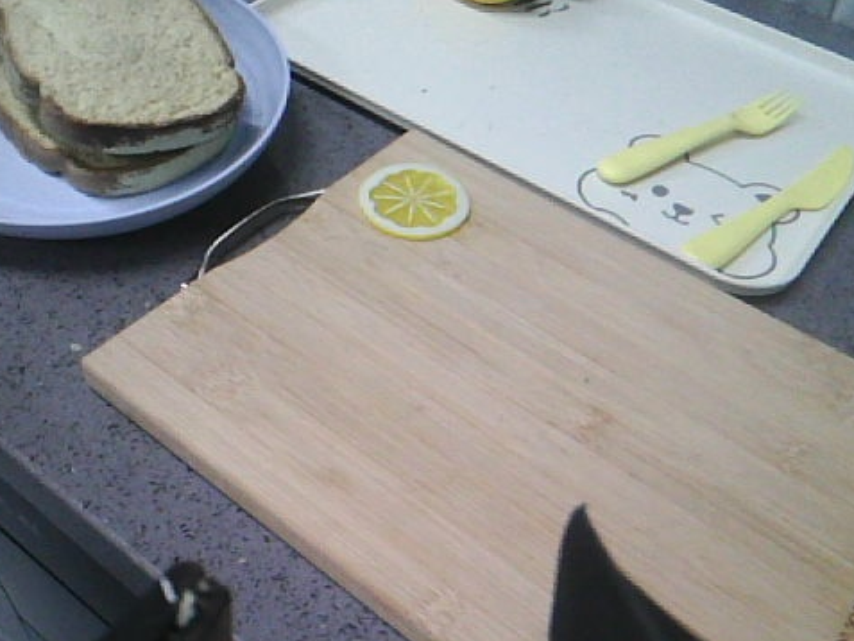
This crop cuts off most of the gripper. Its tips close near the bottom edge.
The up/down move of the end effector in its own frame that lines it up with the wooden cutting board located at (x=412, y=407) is 72 mm down.
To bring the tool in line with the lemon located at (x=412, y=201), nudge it right.
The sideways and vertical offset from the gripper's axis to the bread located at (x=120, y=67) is 132 mm left and 61 mm up.
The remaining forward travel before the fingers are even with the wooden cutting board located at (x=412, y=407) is 249 mm.
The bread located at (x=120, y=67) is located 407 mm from the end effector's fingertips.
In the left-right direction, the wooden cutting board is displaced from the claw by 14 mm right.
